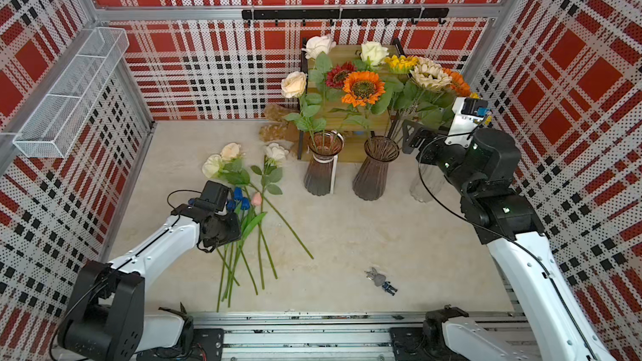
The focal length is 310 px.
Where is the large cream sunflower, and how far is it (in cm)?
(428, 72), 75.6 cm
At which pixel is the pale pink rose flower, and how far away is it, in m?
(319, 47), 0.796 m
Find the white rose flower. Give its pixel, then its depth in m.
(374, 53), 0.801 m
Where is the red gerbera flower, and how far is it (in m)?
(335, 75), 0.792 m
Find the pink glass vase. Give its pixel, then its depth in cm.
(324, 146), 93.5 cm
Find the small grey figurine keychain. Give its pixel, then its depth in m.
(379, 279), 0.835 m
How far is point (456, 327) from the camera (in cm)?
61.2
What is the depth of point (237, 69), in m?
1.109
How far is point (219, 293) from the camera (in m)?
0.832
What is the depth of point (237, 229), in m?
0.795
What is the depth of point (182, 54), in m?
1.052
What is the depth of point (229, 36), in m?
1.002
